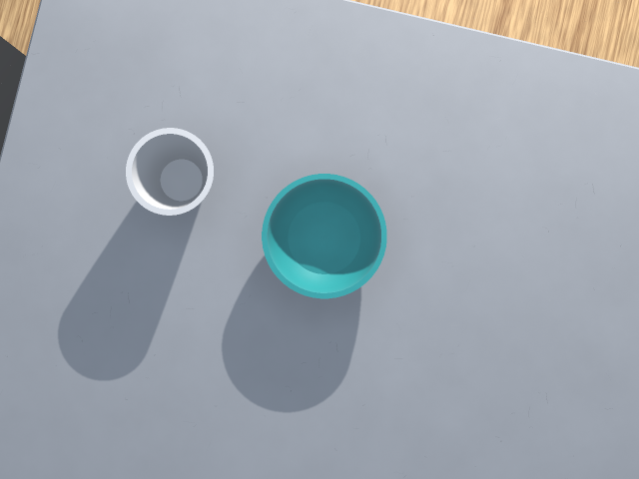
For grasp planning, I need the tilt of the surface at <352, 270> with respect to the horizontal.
52 deg
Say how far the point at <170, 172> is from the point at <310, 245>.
12 cm
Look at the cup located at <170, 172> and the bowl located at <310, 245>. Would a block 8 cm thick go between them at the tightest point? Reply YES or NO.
NO
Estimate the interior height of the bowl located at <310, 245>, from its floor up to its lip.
3 cm
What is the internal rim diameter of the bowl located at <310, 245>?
8 cm
